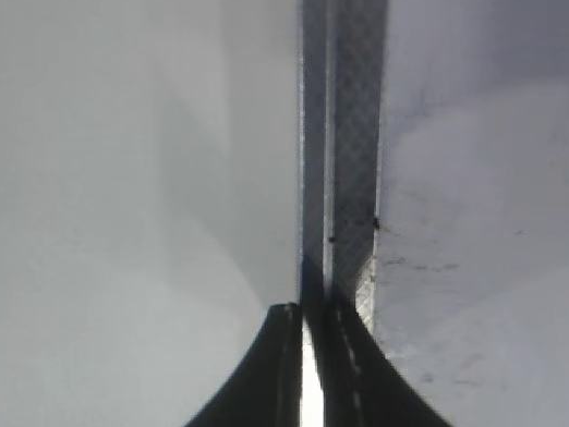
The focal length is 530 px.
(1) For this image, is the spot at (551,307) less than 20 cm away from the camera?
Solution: Yes.
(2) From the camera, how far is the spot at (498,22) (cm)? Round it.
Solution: 10 cm.
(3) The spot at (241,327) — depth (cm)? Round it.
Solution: 14 cm.
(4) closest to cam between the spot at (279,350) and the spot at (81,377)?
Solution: The spot at (279,350).
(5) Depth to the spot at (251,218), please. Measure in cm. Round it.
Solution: 12 cm.
